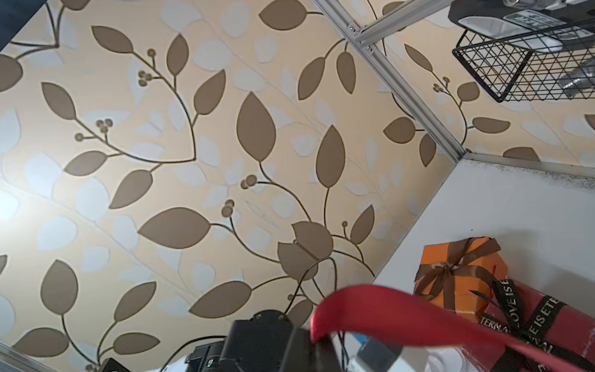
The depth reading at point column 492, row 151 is 76 cm.
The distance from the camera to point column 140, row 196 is 77 cm.
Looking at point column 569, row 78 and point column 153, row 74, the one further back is point column 153, row 74.
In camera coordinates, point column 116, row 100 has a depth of 71 cm.
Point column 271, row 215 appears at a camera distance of 85 cm.
